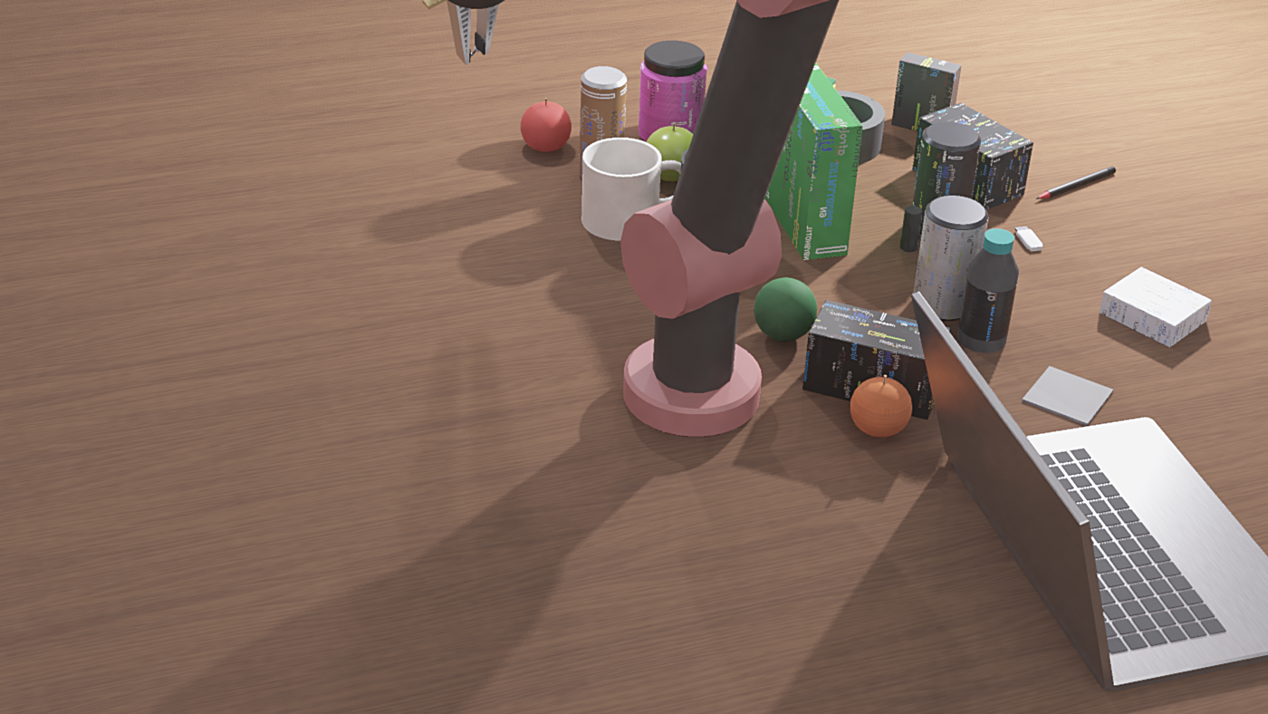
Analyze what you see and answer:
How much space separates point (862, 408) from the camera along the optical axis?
1813 mm

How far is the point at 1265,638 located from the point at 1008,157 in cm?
75.2

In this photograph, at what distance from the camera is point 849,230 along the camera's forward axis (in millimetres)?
2094

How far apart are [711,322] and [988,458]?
0.303m

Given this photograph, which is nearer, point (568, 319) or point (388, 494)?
point (388, 494)

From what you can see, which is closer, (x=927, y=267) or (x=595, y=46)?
(x=927, y=267)

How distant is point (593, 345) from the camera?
6.403ft

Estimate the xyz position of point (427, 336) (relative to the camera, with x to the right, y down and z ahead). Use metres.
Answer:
(-0.217, -0.021, 1.955)

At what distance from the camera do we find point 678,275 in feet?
5.651

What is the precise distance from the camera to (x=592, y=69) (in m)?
2.175

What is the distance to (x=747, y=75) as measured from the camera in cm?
157.2

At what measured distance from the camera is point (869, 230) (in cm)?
216.0

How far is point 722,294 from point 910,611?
34.6 centimetres

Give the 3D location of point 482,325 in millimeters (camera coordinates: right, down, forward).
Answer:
(-161, -33, 1974)

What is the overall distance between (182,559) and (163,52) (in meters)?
1.021

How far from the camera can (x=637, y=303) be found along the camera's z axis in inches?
79.52
